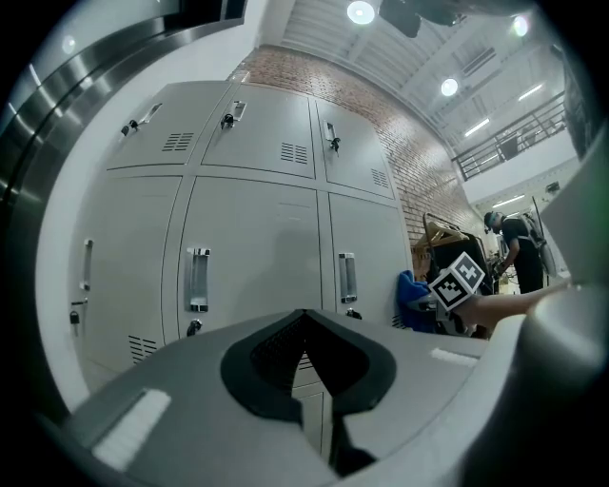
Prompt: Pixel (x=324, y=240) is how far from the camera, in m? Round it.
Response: That's 0.30 m.

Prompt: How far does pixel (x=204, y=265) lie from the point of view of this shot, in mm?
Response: It's 215 mm away.

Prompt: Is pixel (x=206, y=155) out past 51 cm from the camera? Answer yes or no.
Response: no

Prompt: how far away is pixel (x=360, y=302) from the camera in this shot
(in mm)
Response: It's 296 mm away.

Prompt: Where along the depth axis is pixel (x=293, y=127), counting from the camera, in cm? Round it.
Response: Somewhere near 35 cm.

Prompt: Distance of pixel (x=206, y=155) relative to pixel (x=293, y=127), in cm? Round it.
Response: It's about 25 cm.

